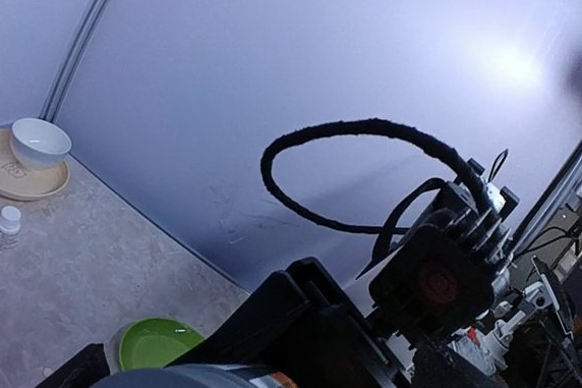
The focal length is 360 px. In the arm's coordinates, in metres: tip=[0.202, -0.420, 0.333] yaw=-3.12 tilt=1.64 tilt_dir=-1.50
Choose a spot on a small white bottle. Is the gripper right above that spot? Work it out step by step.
Small white bottle: at (8, 226)
Spot straight below the gripper: below the image
Error right in the image ~ -0.221 m
Error up in the image ~ 0.281 m
Image right, in the arm's axes = (cos(yaw), sin(yaw)) = (cos(-3.12), sin(-3.12)) = (-1.000, -0.022)
Image up, in the arm's axes = (-sin(yaw), cos(yaw)) = (0.022, -1.000)
Move = error right * image right + error up * image up = -0.221 * (-1.000, -0.022) + 0.281 * (0.022, -1.000) = (0.227, -0.276) m
Target = tip + move = (0.202, -0.420) + (0.227, -0.276) = (0.429, -0.696) m
Length of the move = sqrt(0.227**2 + (-0.276)**2) = 0.357 m
Lined up (within 0.02 m)? 0.357 >= 0.02, so no
